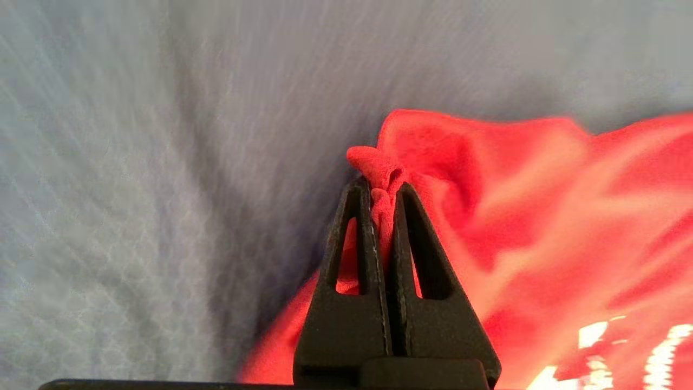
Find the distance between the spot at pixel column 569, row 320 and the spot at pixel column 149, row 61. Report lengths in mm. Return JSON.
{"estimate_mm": 203}
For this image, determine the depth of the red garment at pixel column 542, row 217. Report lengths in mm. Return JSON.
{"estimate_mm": 147}
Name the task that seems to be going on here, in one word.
Folding
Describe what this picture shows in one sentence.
A black two-fingered gripper pinches a bit of red fabric with whitish markings, which lies on a grey, faintly patterned cloth surface.
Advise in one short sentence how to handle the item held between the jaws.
Keep a firm pinch on the fabric and move it slowly so it doesn't slip or bunch up.
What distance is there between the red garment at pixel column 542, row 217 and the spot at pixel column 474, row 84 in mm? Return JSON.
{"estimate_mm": 63}
